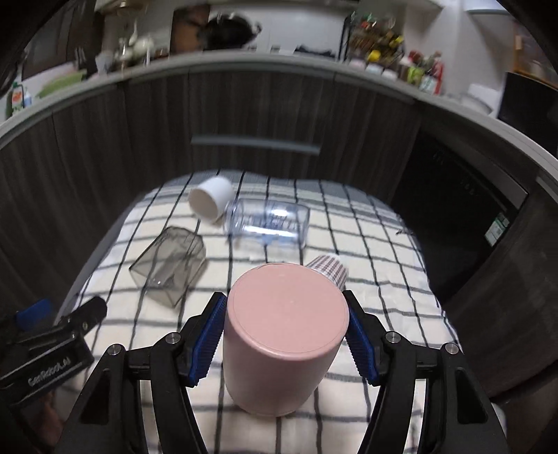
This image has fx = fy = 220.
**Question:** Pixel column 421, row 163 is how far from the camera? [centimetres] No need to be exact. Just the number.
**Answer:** 70

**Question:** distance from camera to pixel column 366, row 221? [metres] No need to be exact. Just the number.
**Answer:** 0.42

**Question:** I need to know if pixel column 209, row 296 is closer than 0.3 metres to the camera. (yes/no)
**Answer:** yes

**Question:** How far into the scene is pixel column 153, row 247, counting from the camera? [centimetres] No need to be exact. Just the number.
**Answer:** 24

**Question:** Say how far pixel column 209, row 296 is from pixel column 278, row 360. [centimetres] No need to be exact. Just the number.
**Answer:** 21

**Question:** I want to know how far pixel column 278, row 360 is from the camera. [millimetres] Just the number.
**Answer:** 74

